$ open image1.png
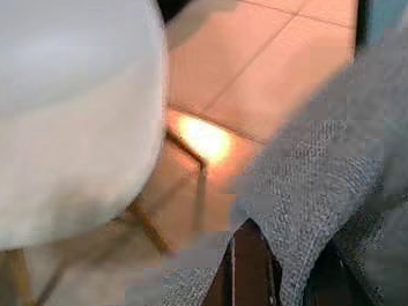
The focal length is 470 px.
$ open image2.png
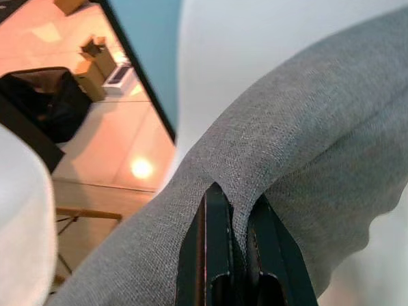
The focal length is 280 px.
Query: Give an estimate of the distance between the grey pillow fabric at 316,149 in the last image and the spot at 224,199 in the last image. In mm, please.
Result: The real-world distance between the grey pillow fabric at 316,149 in the last image and the spot at 224,199 in the last image is approximately 41 millimetres.
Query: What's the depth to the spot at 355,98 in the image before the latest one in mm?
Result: The depth of the spot at 355,98 in the image before the latest one is 92 millimetres.
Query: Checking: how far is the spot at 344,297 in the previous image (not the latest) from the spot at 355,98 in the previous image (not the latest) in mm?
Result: In the real scene, the spot at 344,297 in the previous image (not the latest) and the spot at 355,98 in the previous image (not the latest) are separated by 40 millimetres, point to point.
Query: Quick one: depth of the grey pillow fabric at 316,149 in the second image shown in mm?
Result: Measured from the camera, the grey pillow fabric at 316,149 in the second image shown is 102 millimetres away.
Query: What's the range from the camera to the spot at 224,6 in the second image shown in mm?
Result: From where the picture was taken, the spot at 224,6 in the second image shown is about 348 millimetres away.
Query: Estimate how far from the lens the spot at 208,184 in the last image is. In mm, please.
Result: By my estimate, the spot at 208,184 in the last image is 102 millimetres from the camera.
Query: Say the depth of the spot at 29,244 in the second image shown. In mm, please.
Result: By my estimate, the spot at 29,244 in the second image shown is 609 millimetres from the camera.
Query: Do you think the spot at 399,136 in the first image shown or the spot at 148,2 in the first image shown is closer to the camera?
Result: Of the spot at 399,136 in the first image shown and the spot at 148,2 in the first image shown, the one in front from the camera's view is the spot at 399,136 in the first image shown.
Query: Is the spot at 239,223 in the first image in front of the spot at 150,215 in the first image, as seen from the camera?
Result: yes
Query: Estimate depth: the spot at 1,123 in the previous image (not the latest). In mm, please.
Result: By my estimate, the spot at 1,123 in the previous image (not the latest) is 822 millimetres from the camera.
